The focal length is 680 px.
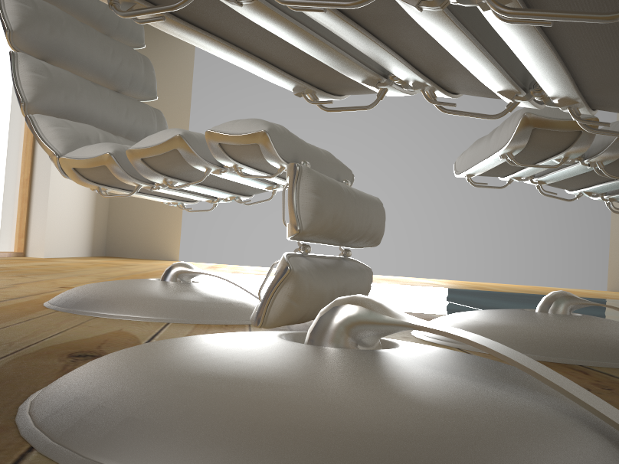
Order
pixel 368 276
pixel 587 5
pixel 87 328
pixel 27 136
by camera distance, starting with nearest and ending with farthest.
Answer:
pixel 587 5
pixel 87 328
pixel 368 276
pixel 27 136

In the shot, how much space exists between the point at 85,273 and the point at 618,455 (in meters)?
2.72

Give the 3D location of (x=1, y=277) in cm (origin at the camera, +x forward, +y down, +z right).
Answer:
(225, 15, -103)

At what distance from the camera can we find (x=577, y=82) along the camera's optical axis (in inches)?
24.5

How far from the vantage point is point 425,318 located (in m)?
1.82

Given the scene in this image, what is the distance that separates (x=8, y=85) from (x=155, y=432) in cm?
433

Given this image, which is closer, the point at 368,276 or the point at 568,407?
the point at 568,407

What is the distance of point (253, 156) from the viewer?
4.08 ft

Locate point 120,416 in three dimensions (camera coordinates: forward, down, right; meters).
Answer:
(0.45, 0.12, -0.13)

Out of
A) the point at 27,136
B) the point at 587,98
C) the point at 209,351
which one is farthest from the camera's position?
the point at 27,136

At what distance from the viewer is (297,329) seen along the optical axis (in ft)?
4.30

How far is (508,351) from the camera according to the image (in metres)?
0.56

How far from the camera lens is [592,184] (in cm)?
142

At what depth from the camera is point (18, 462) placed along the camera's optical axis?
1.39 feet

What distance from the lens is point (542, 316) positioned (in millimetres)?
1271

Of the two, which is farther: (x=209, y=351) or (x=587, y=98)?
(x=587, y=98)

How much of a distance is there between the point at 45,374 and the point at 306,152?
78cm

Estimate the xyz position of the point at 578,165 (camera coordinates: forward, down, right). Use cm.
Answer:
(126, -12, 50)

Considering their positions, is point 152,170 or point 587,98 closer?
point 587,98

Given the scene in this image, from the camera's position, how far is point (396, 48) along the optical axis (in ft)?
2.11

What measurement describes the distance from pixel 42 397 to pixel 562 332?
900mm

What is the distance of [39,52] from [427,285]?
353cm

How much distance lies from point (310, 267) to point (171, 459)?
851mm
